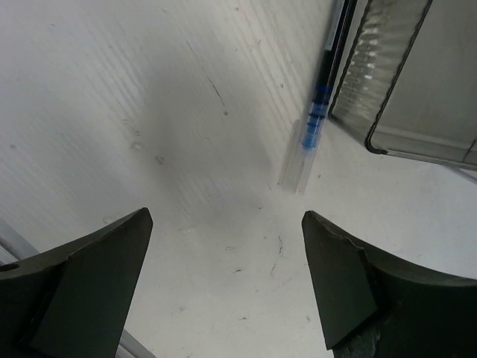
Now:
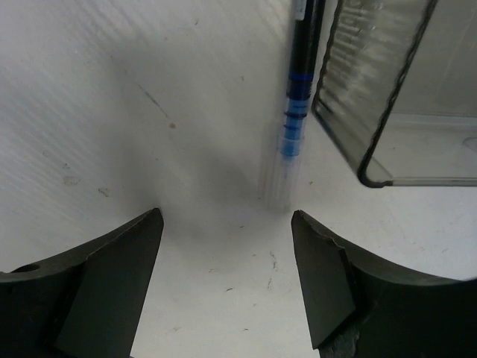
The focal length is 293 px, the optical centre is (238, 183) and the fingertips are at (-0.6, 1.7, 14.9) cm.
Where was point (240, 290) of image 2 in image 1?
[247, 273]
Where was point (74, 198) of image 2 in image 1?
[135, 161]
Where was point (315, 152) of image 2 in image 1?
[326, 150]
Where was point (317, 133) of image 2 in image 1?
[329, 135]
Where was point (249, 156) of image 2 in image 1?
[277, 145]
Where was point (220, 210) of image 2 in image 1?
[245, 190]
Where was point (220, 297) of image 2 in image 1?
[228, 278]
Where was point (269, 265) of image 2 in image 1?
[276, 249]
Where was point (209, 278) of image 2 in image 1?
[222, 256]
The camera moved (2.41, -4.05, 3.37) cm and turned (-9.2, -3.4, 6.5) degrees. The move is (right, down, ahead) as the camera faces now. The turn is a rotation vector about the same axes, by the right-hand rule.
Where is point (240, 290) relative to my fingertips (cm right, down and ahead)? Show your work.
Match in image 1: (247, 273)
Lens distortion: small
With the camera's turn undone = (247, 273) rotated by (9.2, 3.4, -6.5) degrees = (271, 221)
Parallax in y = 221 − 290 = -69 px
Pixels from centre = 221 − 183 = 38 px
Depth = (focal length × move down − pixels from centre × move ahead) / parallax = (293 × (-4.05) − 38 × 3.37) / (-69) = (-1186.65 − 128.06) / (-69) = -1314.71 / (-69) = 19.1 cm
Right of the camera = (x − centre x) × depth / focal length = (240 − 238) × 19.1 / 293 = 0.1 cm
Down from the camera = (y − centre y) × depth / focal length = (290 − 183) × 19.1 / 293 = 7.0 cm
Offset = (right, down, depth) − fingertips = (0.1, 7.0, 19.1) − (-0.6, 1.7, 14.9) = (0.7, 5.3, 4.2) cm
Would closing now pinch that exact spot? no
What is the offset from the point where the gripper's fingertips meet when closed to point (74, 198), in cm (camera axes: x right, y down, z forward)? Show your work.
Match in image 1: (135, 161)
Lens distortion: small
With the camera's turn undone = (135, 161) rotated by (9.2, 3.4, -6.5) degrees = (148, 125)
Parallax in x = 148 − 74 = 74 px
Pixels from centre = 148 − 238 = -90 px
Depth = (focal length × move right − pixels from centre × move ahead) / parallax = (293 × 2.41 − (-90) × 3.37) / 74 = (706.13 − (-303.3)) / 74 = 1009.43 / 74 = 13.6 cm
Right of the camera = (x − centre x) × depth / focal length = (74 − 238) × 13.6 / 293 = -7.6 cm
Down from the camera = (y − centre y) × depth / focal length = (198 − 183) × 13.6 / 293 = 0.7 cm
Offset = (right, down, depth) − fingertips = (-7.6, 0.7, 13.6) − (-0.6, 1.7, 14.9) = (-7.0, -1.0, -1.3) cm
Would closing now pinch that exact spot? no
